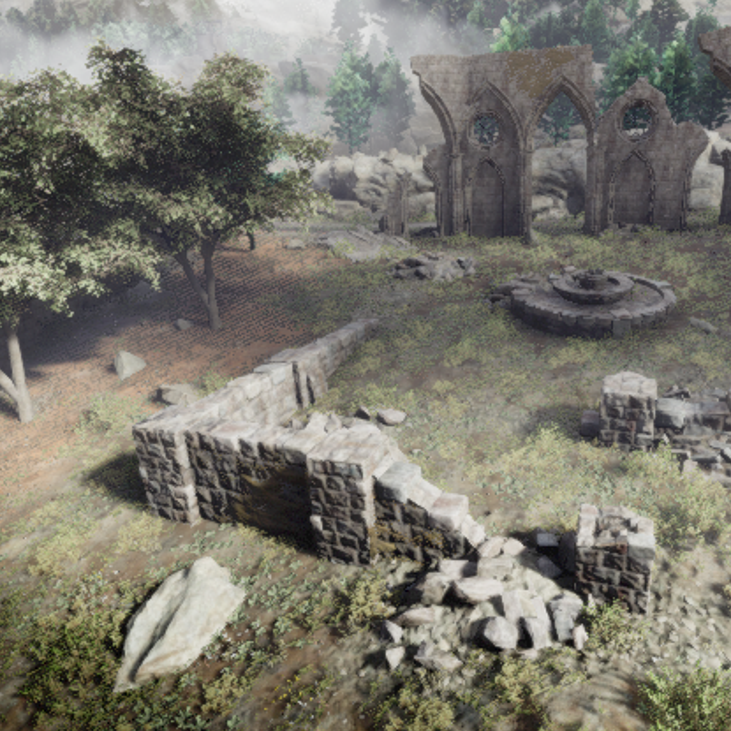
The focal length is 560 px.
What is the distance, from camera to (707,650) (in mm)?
8654

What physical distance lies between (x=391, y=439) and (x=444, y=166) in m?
21.9

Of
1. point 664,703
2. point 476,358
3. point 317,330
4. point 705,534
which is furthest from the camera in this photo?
point 317,330

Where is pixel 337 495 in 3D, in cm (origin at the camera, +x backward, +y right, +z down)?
(-1157, -51, 263)

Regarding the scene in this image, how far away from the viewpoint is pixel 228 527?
13743 millimetres

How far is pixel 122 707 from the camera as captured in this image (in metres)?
10.0

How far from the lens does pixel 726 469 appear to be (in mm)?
12111

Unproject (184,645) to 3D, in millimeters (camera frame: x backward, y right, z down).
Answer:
(-10706, -3203, 5057)

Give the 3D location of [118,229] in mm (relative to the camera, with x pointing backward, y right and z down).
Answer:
(-20091, -8099, -4551)

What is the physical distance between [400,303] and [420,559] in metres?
14.5

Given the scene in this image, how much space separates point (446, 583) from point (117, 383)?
49.4ft

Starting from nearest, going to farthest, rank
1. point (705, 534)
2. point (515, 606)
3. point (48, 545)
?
point (515, 606) → point (705, 534) → point (48, 545)

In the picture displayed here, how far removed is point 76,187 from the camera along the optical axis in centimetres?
1725

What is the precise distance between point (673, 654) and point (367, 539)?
232 inches

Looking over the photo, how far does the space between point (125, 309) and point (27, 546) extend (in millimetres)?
14444

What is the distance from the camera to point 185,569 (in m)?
12.1

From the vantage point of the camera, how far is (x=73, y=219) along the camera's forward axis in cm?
1953

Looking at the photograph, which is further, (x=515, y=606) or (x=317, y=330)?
(x=317, y=330)

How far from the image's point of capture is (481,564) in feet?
33.6

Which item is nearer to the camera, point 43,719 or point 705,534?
point 43,719

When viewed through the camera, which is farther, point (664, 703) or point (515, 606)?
point (515, 606)

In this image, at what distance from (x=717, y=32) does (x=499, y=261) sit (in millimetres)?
15678

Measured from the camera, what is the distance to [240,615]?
1145cm
